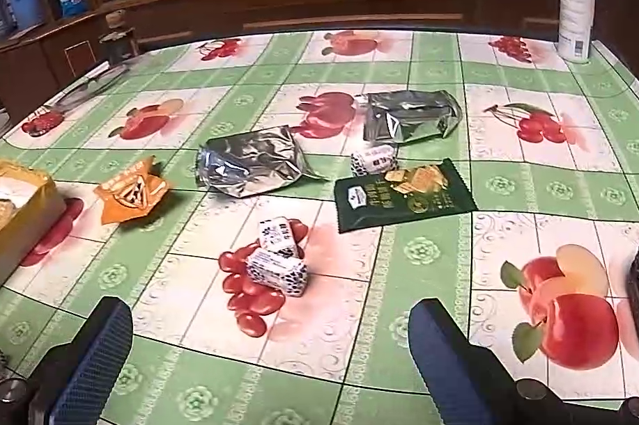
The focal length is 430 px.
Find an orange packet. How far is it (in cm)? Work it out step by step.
Pixel: (130, 194)
Endpoints: (102, 210), (160, 178)
Span in pixels = sqrt((160 - 102)^2 + (210 - 178)^2) = 66 px
Physical span: about 5.3 cm
Depth = focal length * physical span / span in pixels = 430 * 5.3 / 66 = 34.5 cm
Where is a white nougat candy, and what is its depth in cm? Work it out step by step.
Pixel: (270, 269)
Endpoints: (248, 259), (306, 282)
Span in pixels = sqrt((306 - 248)^2 + (282 - 259)^2) = 62 px
Physical span: about 3.6 cm
Depth = focal length * physical span / span in pixels = 430 * 3.6 / 62 = 25.0 cm
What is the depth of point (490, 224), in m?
0.26
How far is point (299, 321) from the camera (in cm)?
23.0
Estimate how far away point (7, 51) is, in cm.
140.8
